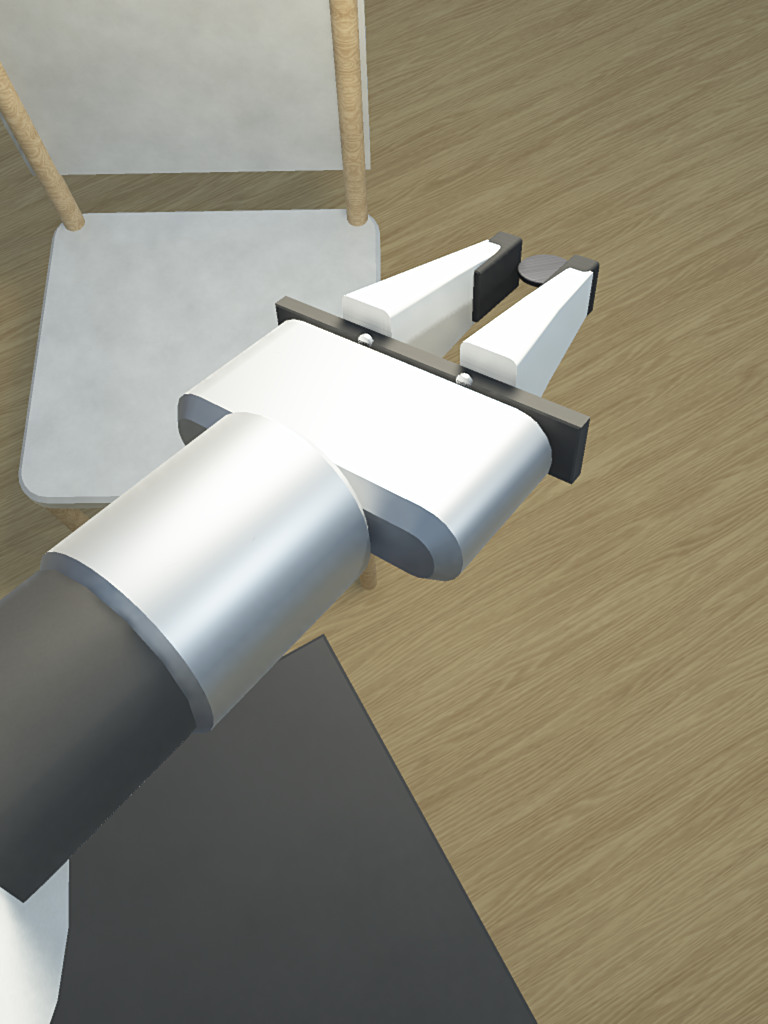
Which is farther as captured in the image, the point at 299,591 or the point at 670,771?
the point at 670,771

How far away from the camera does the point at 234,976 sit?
0.474 meters

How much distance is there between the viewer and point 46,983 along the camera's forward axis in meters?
0.165

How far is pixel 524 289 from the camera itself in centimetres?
164.9

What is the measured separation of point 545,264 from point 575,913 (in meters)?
1.224

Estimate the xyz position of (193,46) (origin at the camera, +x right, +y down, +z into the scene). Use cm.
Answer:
(-19.8, -48.3, 89.5)

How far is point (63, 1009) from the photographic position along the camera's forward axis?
47.0cm

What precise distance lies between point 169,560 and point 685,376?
155.0 centimetres

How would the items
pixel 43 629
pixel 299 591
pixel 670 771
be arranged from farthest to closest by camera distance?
pixel 670 771, pixel 299 591, pixel 43 629

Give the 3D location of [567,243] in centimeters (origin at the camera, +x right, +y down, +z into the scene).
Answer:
(35.8, -52.4, 168.3)

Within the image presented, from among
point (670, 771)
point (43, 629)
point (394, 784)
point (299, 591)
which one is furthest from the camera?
point (670, 771)

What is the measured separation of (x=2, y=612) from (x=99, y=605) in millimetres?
19

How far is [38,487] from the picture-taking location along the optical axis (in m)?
1.029

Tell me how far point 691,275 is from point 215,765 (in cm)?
146.6

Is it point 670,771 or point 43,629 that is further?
point 670,771

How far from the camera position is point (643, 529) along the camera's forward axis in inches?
58.41

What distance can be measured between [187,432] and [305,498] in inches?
2.40

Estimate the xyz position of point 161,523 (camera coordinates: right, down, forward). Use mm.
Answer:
(-46, 2, 179)

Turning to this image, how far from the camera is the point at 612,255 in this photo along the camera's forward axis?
1673 millimetres

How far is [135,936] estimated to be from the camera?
1.579ft

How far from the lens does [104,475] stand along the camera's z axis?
1.033m

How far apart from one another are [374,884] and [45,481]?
71.8 cm

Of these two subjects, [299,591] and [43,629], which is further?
[299,591]
